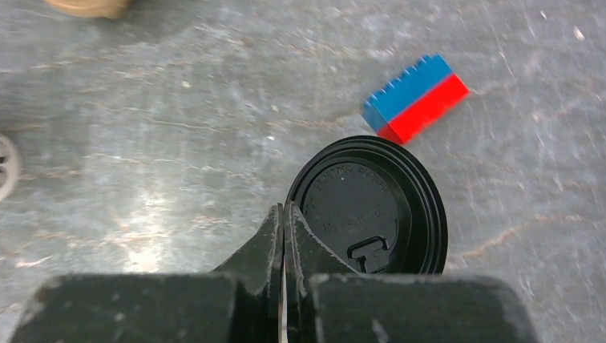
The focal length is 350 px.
From where this photo was taken, how far away is the spot at pixel (181, 252)?
1. 471 mm
2. 866 mm
3. 256 mm
Answer: 3.
Depth of the spot at pixel (180, 161) from the viewer?
1. 578 mm
2. 55 mm
3. 120 mm
4. 264 mm
Answer: 4.
How far into the scene is the spot at pixel (603, 57), counting from the camera?
1. 303 mm
2. 217 mm
3. 155 mm
4. 110 mm
Answer: 1.
Next, the distance between the spot at pixel (603, 57) and the spot at pixel (181, 252).
1. 383 mm
2. 235 mm
3. 622 mm
Answer: 1.
Compare the depth of the spot at pixel (500, 256) and the spot at pixel (324, 300). Which is farther?
1. the spot at pixel (500, 256)
2. the spot at pixel (324, 300)
Answer: 1.
110 mm: is the spot at pixel (198, 104) farther than that from the camera?
1. Yes
2. No
Answer: 1.
Estimate depth: the spot at pixel (588, 38).
1. 145 mm
2. 304 mm
Answer: 2.
Report the point-to-point distance between the spot at pixel (180, 161) and the spot at pixel (588, 38).
1. 79 mm
2. 356 mm
3. 168 mm
4. 37 mm
Answer: 2.
